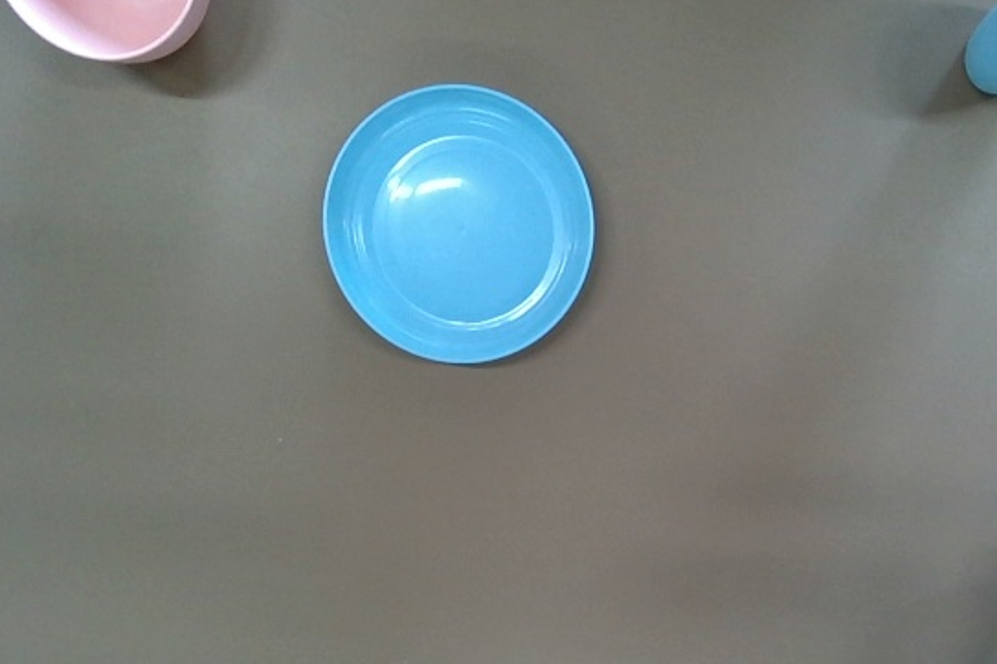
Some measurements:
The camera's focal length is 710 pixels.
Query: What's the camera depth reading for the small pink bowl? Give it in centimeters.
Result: 50.0 centimetres.
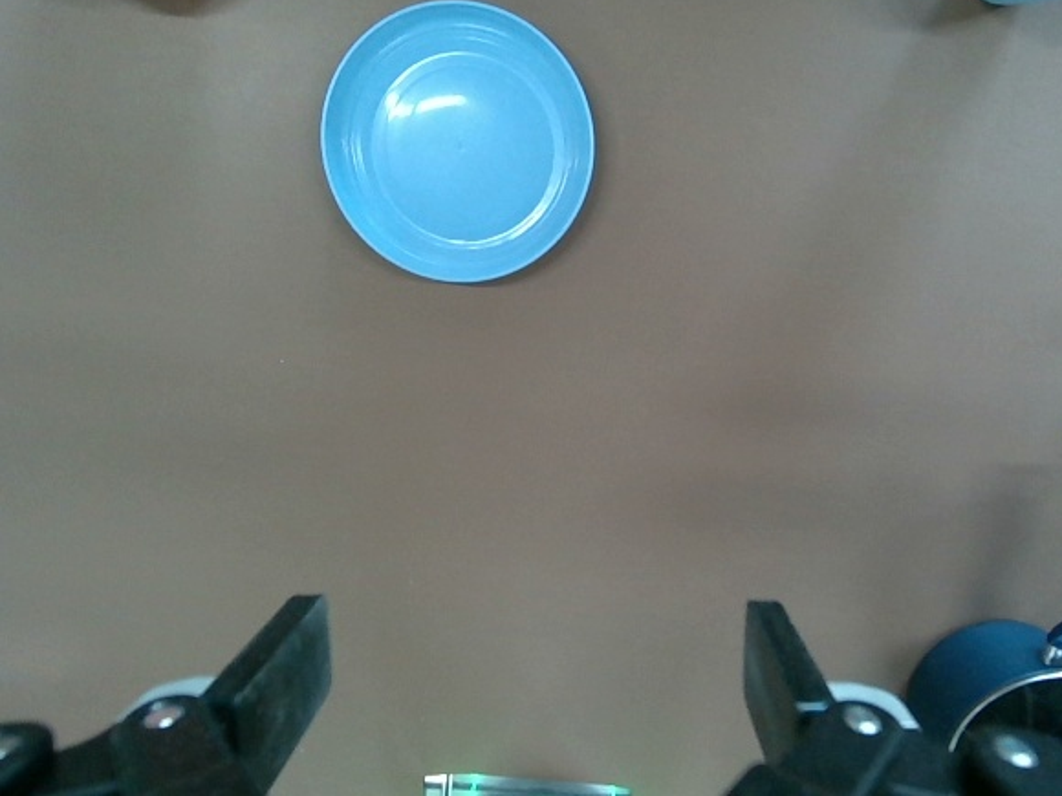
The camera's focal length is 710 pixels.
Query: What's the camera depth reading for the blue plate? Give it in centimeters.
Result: 53.1 centimetres.
